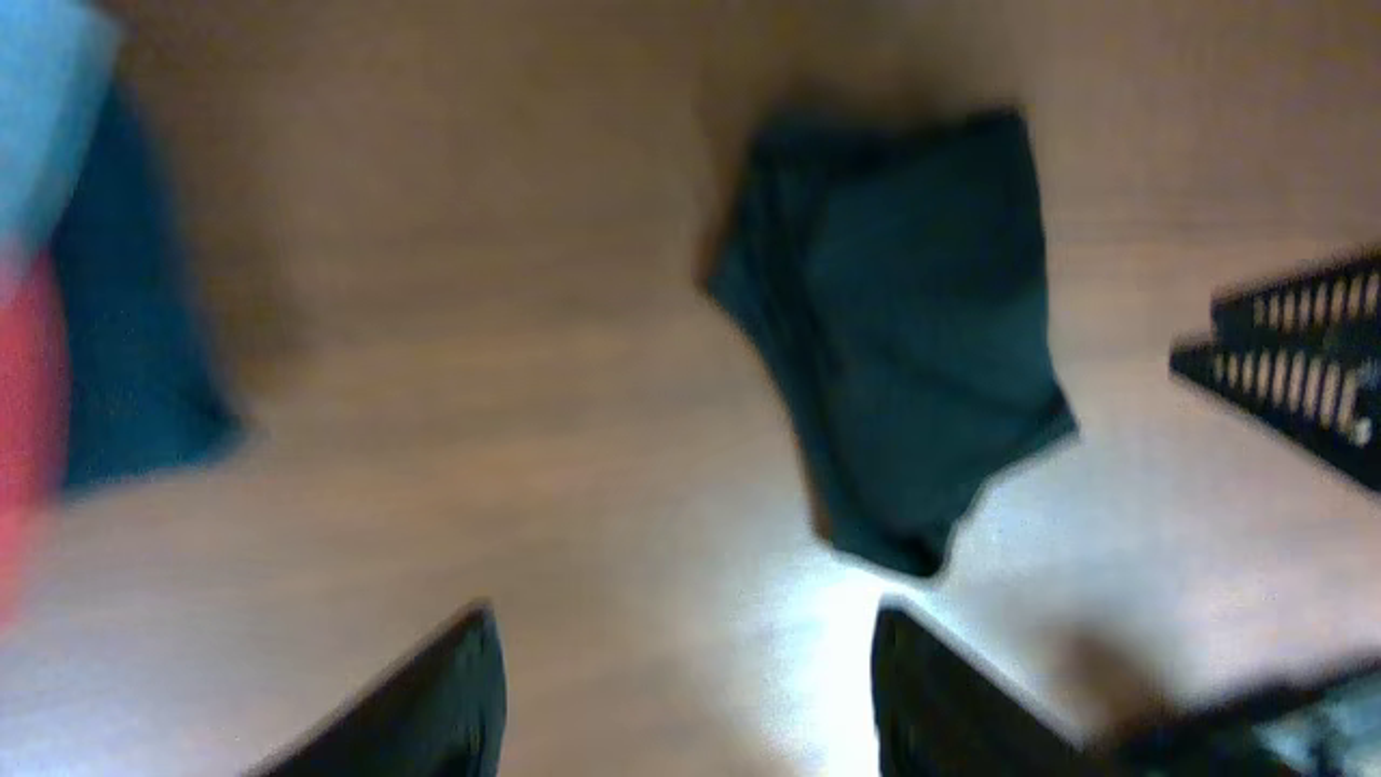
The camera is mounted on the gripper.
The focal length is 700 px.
The orange-red garment at [46, 389] sits, compared with the navy garment at [879, 273], to the left in the photo.
the depth move for the orange-red garment at [46, 389] to reach the navy garment at [879, 273], relative to the camera, is farther
